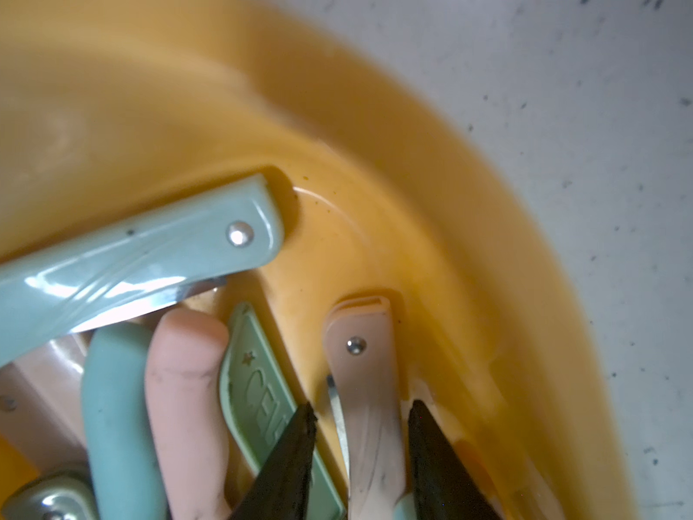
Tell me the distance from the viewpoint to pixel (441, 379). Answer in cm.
9.5 cm
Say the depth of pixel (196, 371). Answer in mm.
77 mm
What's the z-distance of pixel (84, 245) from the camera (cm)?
7.3 cm
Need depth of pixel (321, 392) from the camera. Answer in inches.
3.7 in
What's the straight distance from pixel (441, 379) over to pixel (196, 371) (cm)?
7.3 cm
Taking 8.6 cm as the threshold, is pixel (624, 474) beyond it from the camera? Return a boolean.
True
